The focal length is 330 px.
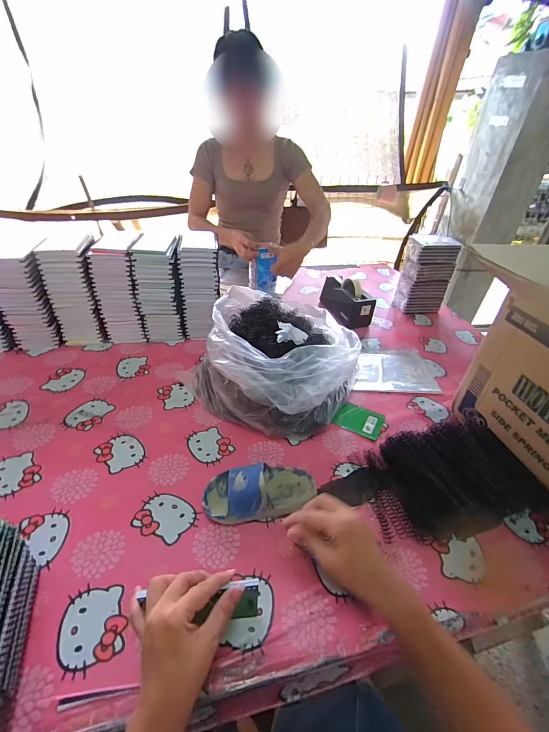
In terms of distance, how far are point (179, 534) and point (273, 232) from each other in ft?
3.86

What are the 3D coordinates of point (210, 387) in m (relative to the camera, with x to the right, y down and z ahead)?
(-0.136, 0.045, 0.701)

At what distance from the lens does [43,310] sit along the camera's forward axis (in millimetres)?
747

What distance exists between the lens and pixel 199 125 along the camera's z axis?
1614mm

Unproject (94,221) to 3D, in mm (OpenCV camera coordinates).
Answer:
(-885, -711, 1621)

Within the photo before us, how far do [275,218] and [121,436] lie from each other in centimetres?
105.7

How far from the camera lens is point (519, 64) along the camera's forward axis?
1554mm

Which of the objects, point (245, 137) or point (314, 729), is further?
point (245, 137)

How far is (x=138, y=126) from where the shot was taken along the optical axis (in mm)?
1542

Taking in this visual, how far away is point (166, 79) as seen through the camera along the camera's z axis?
1487 millimetres

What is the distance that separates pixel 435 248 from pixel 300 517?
904 millimetres

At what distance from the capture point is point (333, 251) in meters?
2.08

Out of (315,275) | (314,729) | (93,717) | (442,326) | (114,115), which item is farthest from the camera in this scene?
(114,115)

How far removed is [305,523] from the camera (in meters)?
0.37

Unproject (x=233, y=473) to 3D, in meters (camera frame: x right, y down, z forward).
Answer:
(-0.065, 0.171, 0.522)

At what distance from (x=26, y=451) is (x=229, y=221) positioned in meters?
1.07

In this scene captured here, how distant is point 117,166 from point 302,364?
157.1 cm

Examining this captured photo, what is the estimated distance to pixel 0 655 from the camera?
0.32m

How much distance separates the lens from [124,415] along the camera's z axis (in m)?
0.66

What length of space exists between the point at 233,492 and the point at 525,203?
2.30 metres

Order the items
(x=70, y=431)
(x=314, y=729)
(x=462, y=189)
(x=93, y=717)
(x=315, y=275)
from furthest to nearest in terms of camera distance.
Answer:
1. (x=462, y=189)
2. (x=315, y=275)
3. (x=70, y=431)
4. (x=314, y=729)
5. (x=93, y=717)

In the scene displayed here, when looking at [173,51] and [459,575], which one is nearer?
[459,575]

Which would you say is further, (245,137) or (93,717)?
(245,137)
